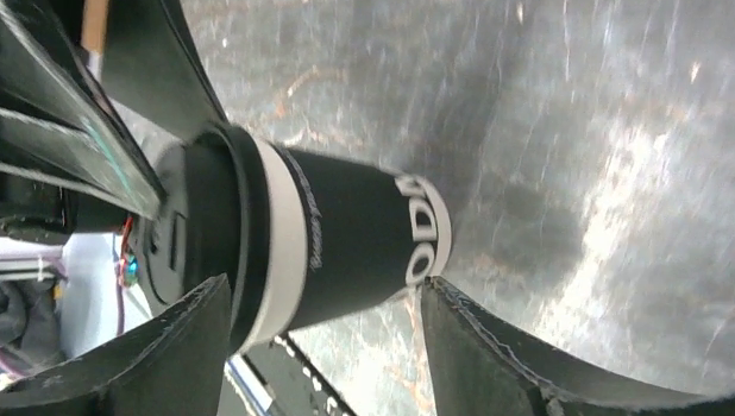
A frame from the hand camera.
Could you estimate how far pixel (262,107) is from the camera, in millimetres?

373 millimetres.

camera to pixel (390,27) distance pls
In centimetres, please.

27.8 centimetres.

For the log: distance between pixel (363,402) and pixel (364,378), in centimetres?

1.4 centimetres.

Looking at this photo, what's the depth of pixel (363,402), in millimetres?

289 millimetres.

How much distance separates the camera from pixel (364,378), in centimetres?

29.0 centimetres.

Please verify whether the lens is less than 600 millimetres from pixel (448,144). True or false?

True.

